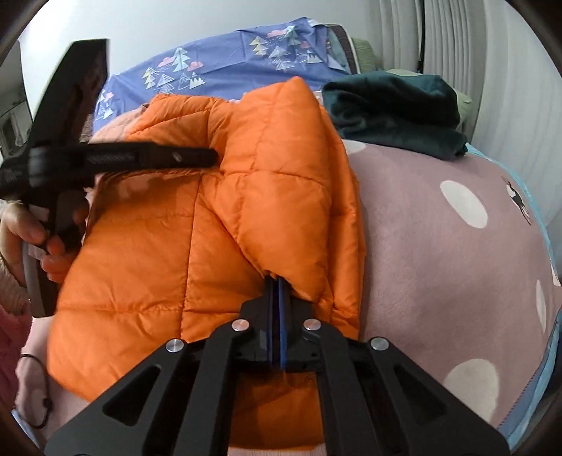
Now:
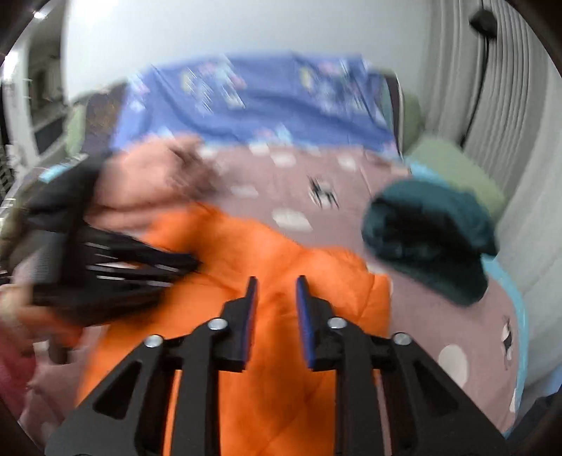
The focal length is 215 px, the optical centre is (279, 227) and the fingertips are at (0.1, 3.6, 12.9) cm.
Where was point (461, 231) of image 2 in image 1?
[413, 87]
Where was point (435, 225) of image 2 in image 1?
[385, 89]
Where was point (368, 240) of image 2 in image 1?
[331, 119]
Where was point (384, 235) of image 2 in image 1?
[344, 112]
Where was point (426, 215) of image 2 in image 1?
[373, 83]
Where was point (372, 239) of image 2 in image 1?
[334, 118]
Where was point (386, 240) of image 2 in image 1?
[347, 117]
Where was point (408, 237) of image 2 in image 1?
[369, 115]
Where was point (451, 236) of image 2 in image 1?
[405, 96]
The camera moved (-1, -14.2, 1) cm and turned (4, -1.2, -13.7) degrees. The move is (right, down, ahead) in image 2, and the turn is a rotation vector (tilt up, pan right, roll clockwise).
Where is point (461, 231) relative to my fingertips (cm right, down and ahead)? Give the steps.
In image 1: (413, 87)
Lens distortion: too large to triangulate
Depth by eye ~ 20.8 cm
Right of the camera ~ 23.9 cm
Down from the camera ~ 0.5 cm
From the fingertips = (right, down, depth) - fingertips = (23.9, 0.5, 20.8) - (0.1, 3.6, 12.9) = (23.8, -3.1, 7.9) cm
Between the fingers? no
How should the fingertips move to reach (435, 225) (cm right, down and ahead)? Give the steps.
In image 1: (385, 89)
Lens distortion: too large to triangulate
Depth by eye ~ 23.8 cm
Right of the camera ~ 21.3 cm
Down from the camera ~ -0.3 cm
From the fingertips = (right, down, depth) - fingertips = (21.3, -0.3, 23.8) - (0.1, 3.6, 12.9) = (21.2, -3.9, 10.9) cm
Between the fingers? no
